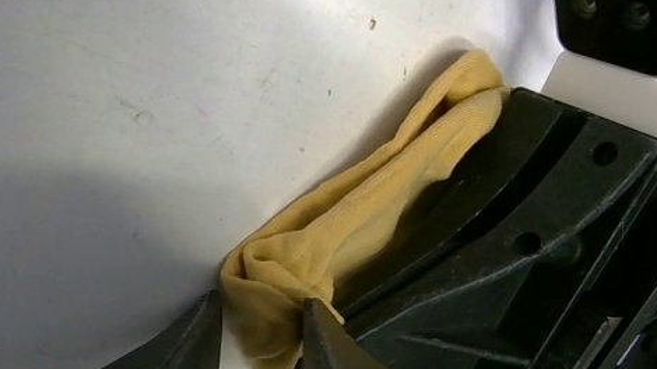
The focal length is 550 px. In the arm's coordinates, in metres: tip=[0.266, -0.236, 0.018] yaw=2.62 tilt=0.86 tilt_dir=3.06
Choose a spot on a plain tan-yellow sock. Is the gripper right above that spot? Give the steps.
Plain tan-yellow sock: pixel (333, 228)
Going straight down, the gripper lands at: (258, 307)
Offset right in the image ~ 0.026 m
Offset up in the image ~ 0.015 m
Image right, in the arm's axes = (cos(yaw), sin(yaw)) = (cos(2.62), sin(2.62)) = (-0.867, 0.498)
Image up, in the arm's axes = (-sin(yaw), cos(yaw)) = (-0.498, -0.867)
Move = offset right * image right + offset up * image up = 0.026 * (-0.867, 0.498) + 0.015 * (-0.498, -0.867) = (-0.030, 0.000) m
Target = tip + move = (0.266, -0.236) + (-0.030, 0.000) = (0.236, -0.236) m
Distance to move = sqrt((-0.030)**2 + 0.000**2) = 0.030 m
Lined up (within 0.02 m)? 0.030 >= 0.02, so no
